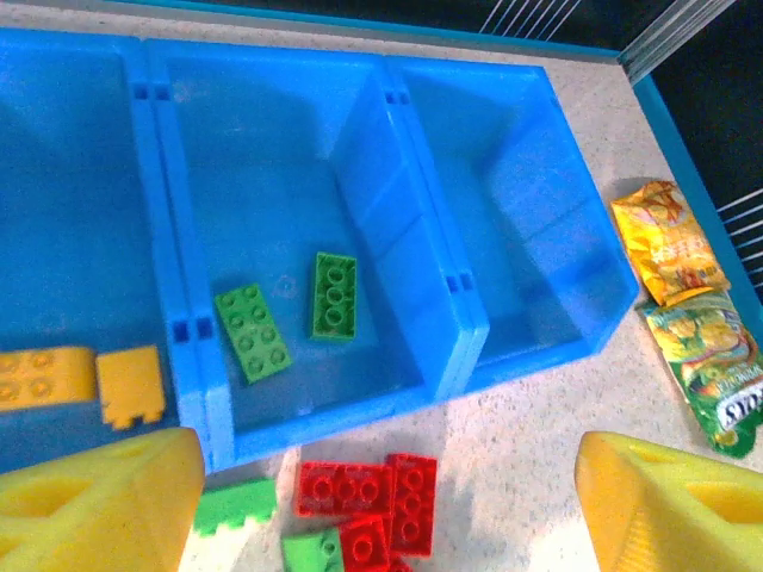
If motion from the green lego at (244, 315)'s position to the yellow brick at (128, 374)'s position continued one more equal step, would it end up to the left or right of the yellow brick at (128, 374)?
left

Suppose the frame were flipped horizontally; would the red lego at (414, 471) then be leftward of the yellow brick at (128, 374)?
yes

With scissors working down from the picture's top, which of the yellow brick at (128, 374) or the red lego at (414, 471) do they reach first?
the yellow brick

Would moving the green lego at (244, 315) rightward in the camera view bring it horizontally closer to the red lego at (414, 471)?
yes

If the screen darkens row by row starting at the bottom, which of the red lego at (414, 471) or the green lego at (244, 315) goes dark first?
the red lego

